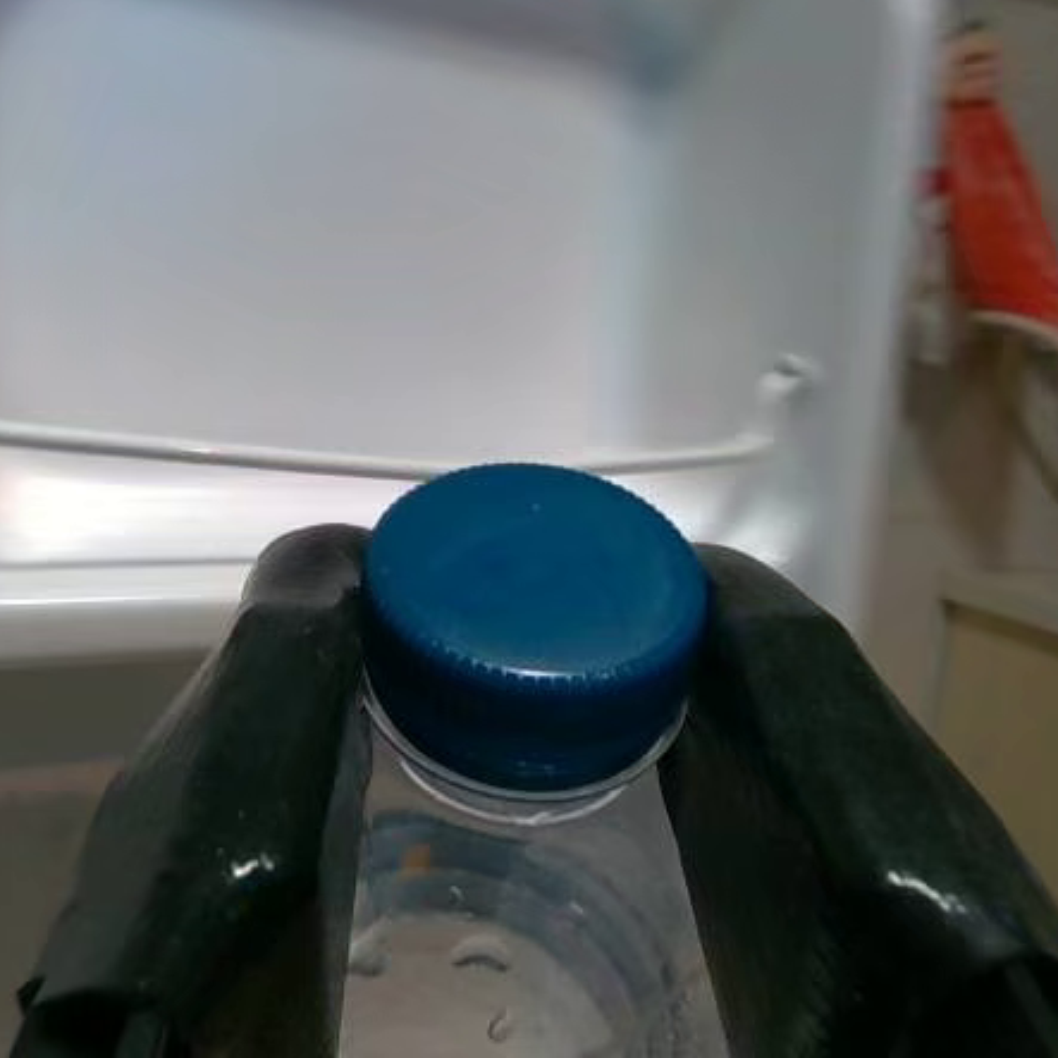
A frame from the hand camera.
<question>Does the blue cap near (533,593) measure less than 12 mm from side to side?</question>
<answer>No</answer>
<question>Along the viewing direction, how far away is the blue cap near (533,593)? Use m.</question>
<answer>0.076</answer>
